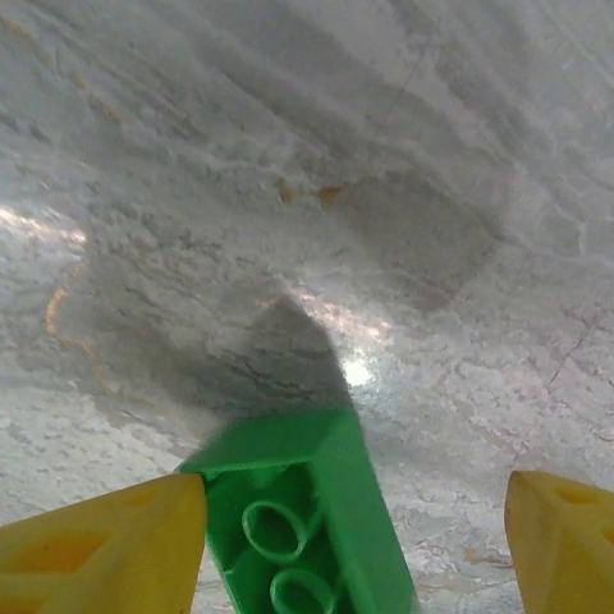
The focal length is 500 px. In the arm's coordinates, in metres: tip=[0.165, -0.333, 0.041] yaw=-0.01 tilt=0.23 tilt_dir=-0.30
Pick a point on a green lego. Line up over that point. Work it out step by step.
Green lego: pixel (302, 537)
Spot straight below the gripper: (341, 464)
Error right in the picture ≈ -0.010 m
Error up in the picture ≈ -0.006 m
Picture right, in the arm's axes = (cos(yaw), sin(yaw)) = (cos(-0.01), sin(-0.01)) = (1.000, -0.010)
Picture up, in the arm's axes = (-sin(yaw), cos(yaw)) = (0.010, 1.000)
Move = error right · picture right + error up · picture up = -0.010 · (1.000, -0.010) + (-0.006) · (0.010, 1.000) = (-0.010, -0.006) m
New position = tip + move = (0.165, -0.333) + (-0.010, -0.006) = (0.155, -0.339) m
Length of the move = √((-0.010)² + (-0.006)²) = 0.012 m
Lined up to begin with (within 0.02 m)? 0.012 < 0.02, so yes
